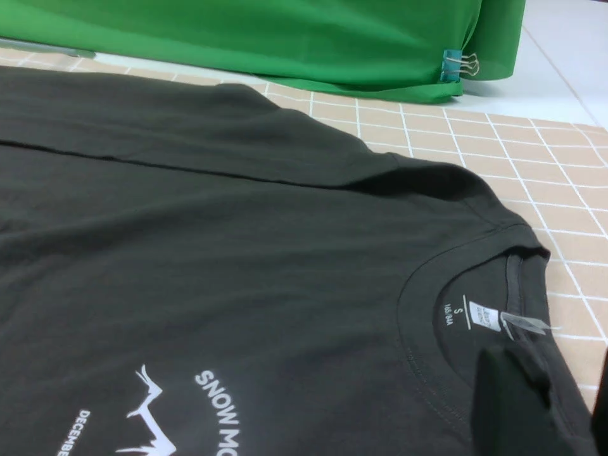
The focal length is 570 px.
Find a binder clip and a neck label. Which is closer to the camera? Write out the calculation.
Binder clip: at (458, 63), depth ~ 61.5 cm
Neck label: at (484, 315), depth ~ 35.9 cm
Comparison: 35.9 < 61.5
Closer to the camera: neck label
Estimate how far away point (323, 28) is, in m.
0.587
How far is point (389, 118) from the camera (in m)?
0.580
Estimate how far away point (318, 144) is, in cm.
50.2
